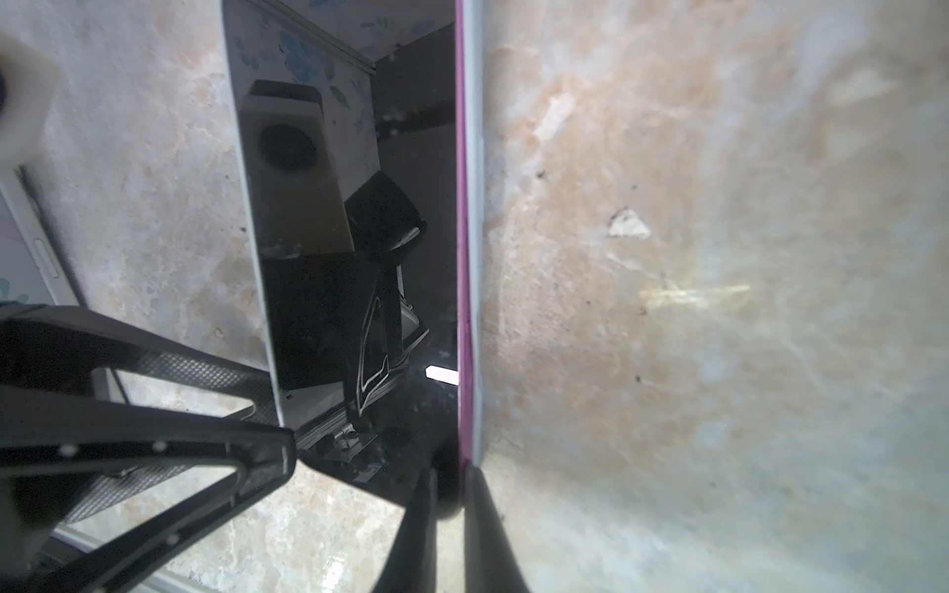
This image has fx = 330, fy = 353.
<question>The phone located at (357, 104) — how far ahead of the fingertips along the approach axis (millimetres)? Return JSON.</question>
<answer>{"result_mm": 41}</answer>
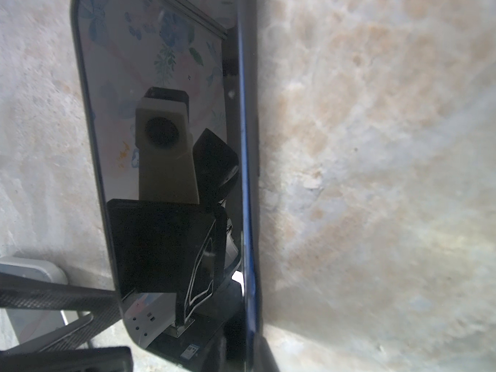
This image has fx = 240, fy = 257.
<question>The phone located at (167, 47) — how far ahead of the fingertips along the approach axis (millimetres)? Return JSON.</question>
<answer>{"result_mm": 37}</answer>
